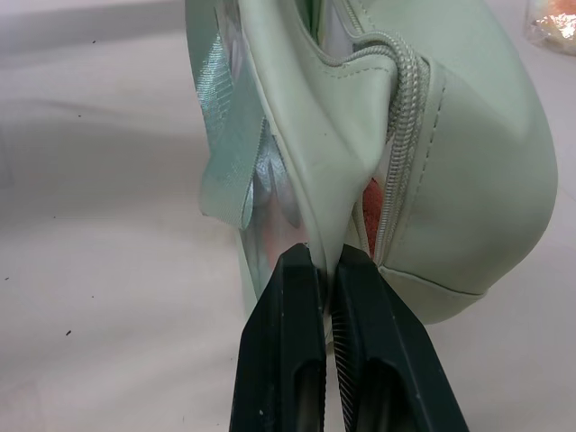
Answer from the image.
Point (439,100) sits 8 cm from the camera.
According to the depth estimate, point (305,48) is 9 cm from the camera.
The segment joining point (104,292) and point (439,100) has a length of 20 cm.
